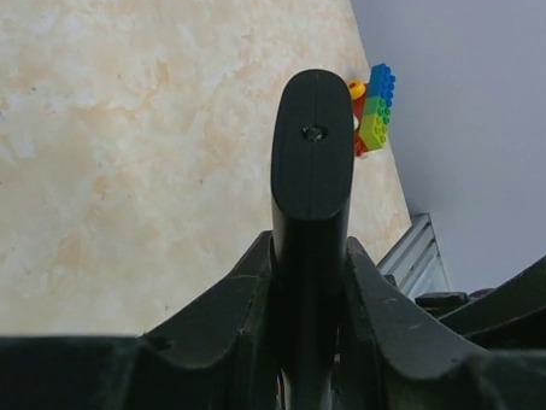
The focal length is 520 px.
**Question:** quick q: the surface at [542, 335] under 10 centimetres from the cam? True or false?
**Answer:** False

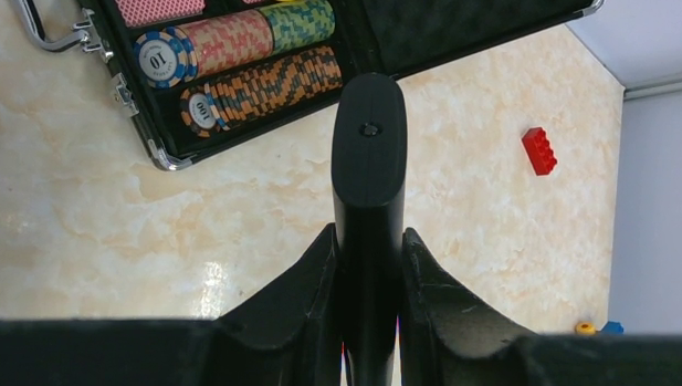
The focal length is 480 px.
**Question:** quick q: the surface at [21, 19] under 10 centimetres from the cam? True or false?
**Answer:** False

